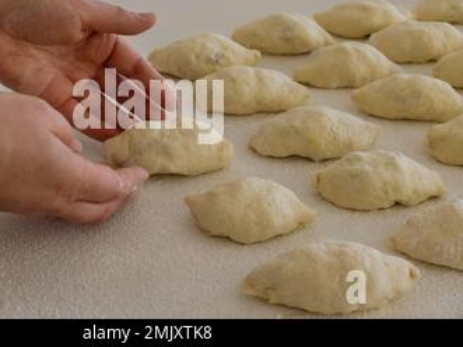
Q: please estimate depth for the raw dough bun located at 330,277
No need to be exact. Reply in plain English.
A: The depth of the raw dough bun located at 330,277 is 94 cm.
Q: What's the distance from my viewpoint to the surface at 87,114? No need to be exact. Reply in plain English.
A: The surface at 87,114 is at a depth of 112 cm.
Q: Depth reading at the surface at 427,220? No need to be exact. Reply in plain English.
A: Looking through the camera, the surface at 427,220 is about 100 cm away.
